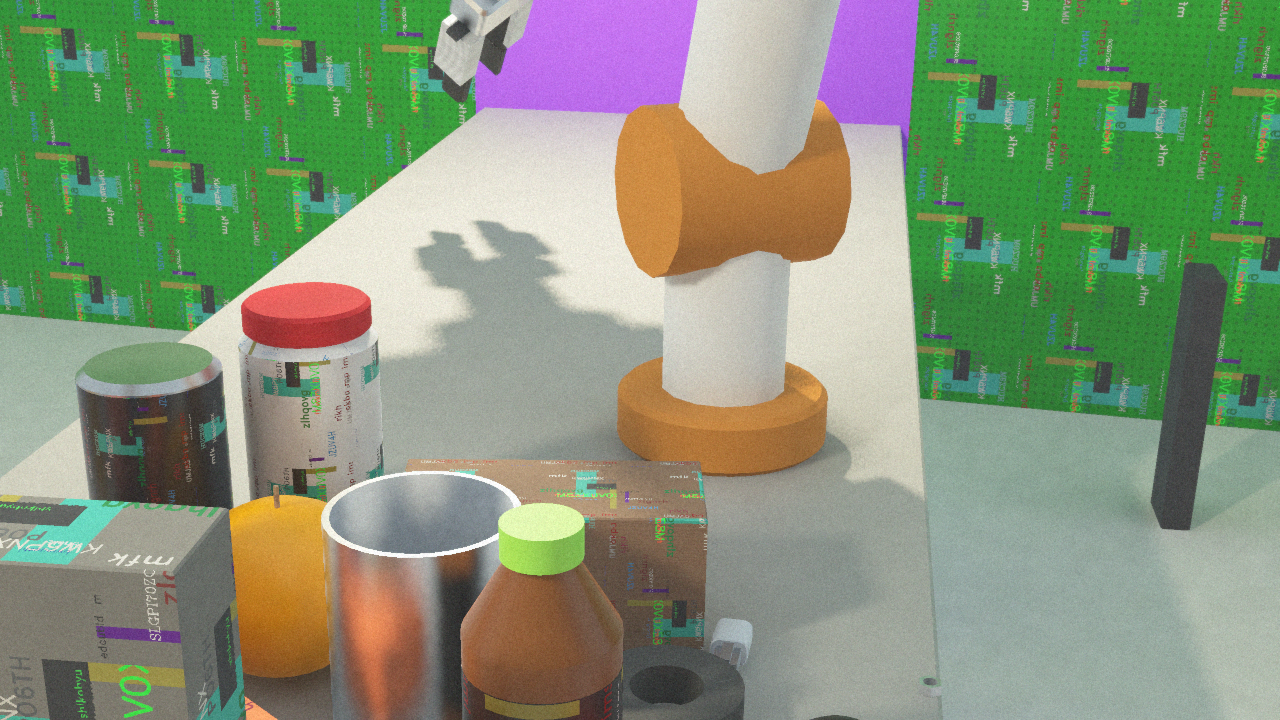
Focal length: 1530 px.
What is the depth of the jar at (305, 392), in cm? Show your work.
True size ≈ 6.5 cm
Edge pixels: (242, 395), (380, 389)
Apparent size = sqrt((380 - 242)^2 + (395 - 389)^2) = 138 px
Distance = focal length * true size / apparent size = 1530 * 6.5 / 138 = 72.1 cm
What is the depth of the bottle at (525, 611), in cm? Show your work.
True size ≈ 5.2 cm
Edge pixels: (468, 611), (616, 611)
Apparent size = 616 - 468 = 148 px
Distance = focal length * true size / apparent size = 1530 * 5.2 / 148 = 53.8 cm
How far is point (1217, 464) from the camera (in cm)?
287.3
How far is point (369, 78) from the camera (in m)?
3.196
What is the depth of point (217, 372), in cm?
71.7
